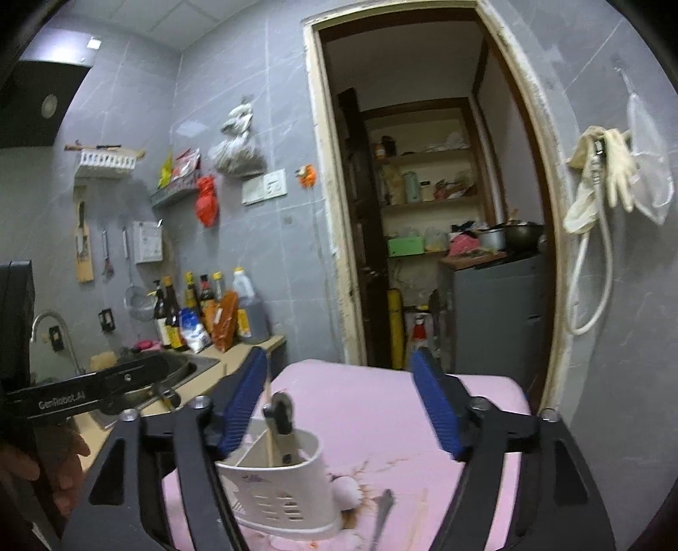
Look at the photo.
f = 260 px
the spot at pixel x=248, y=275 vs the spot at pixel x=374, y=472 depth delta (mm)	624
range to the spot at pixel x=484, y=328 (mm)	991
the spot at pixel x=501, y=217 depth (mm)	1554
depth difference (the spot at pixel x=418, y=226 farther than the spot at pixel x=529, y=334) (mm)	1008
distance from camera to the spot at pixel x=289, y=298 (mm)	847
